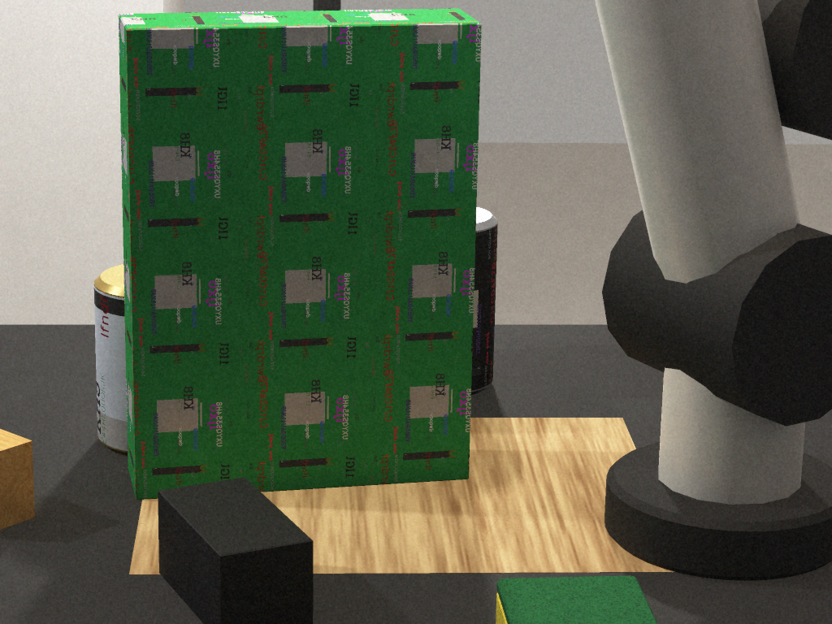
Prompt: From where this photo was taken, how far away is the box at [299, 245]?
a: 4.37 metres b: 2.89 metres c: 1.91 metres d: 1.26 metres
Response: d

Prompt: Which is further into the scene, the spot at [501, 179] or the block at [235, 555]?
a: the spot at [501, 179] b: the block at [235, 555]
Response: a

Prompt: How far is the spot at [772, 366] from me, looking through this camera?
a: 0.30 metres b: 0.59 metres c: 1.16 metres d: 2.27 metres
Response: c

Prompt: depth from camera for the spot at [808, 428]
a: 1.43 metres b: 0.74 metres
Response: a

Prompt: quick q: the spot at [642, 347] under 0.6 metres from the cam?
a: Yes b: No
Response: b

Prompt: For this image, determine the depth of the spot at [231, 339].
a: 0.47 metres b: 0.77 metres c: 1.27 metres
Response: c

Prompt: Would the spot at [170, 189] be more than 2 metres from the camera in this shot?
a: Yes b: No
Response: b

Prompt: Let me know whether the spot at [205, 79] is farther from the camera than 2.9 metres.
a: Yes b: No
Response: b

